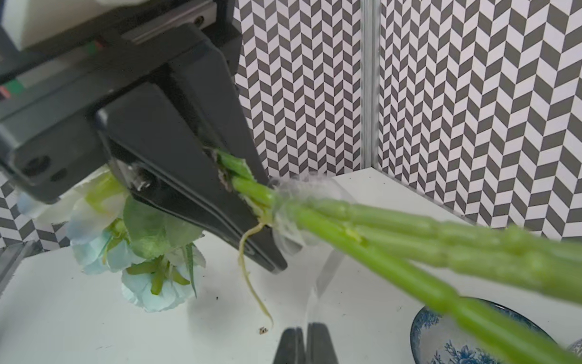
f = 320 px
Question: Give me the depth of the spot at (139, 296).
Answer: 30.6 centimeters

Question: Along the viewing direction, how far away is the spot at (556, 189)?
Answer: 41.6 centimeters

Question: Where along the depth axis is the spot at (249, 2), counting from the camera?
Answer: 56.8 centimeters

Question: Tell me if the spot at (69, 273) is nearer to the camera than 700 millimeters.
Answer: Yes

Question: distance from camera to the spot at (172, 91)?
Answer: 11.3 centimeters

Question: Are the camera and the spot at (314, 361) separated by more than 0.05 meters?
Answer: Yes

